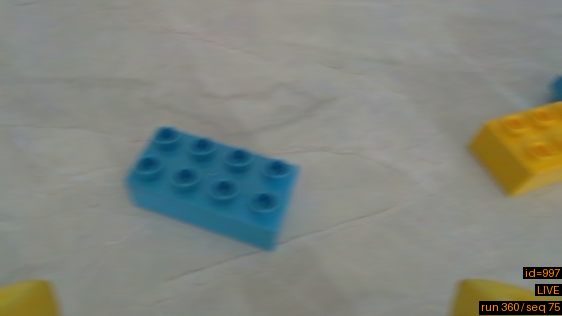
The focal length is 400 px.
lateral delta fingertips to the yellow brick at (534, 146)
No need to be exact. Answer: Measured sideways from the fingers, the position of the yellow brick at (534, 146) is 5in to the right.
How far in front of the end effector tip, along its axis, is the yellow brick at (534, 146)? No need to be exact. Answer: Moving straight along its axis, the tool tip reaches the level of the yellow brick at (534, 146) after 3in.
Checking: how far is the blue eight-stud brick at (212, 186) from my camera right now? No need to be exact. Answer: Seen from the camera, the blue eight-stud brick at (212, 186) lies at a depth of 6in.
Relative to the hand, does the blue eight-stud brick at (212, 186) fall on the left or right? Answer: In this image, the blue eight-stud brick at (212, 186) sits on the gripper's left.
